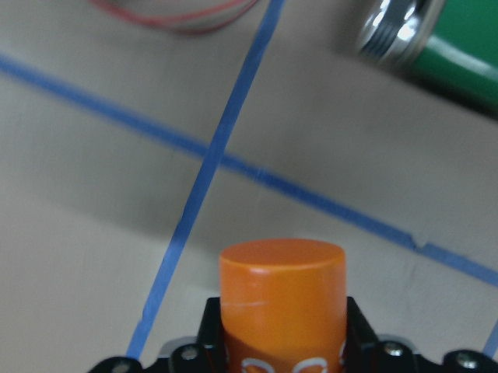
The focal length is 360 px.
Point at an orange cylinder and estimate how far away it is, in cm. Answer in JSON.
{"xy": [282, 289], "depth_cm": 11.3}
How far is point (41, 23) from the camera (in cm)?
23.1
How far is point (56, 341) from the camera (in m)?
0.250
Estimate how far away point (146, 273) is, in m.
0.248
